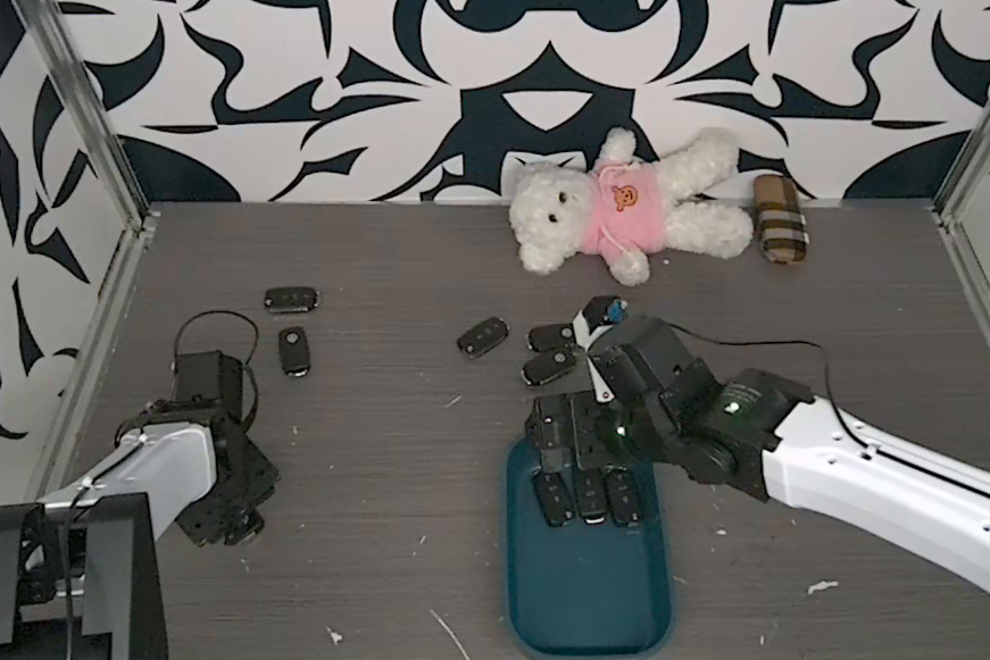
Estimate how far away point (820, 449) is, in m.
0.549
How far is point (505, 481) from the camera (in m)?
0.893
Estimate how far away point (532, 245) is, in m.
1.136
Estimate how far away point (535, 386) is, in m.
1.033
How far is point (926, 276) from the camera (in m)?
1.173
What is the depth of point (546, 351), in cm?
105.7
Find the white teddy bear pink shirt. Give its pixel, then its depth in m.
(623, 209), 1.117 m
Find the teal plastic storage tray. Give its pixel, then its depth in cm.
(599, 594), 87.5 cm
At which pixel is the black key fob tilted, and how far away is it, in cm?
(480, 337), 106.3 cm
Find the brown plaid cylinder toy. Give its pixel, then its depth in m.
(783, 228), 1.156 m
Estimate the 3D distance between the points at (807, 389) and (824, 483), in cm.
7.6
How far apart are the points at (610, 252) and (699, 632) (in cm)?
46.9
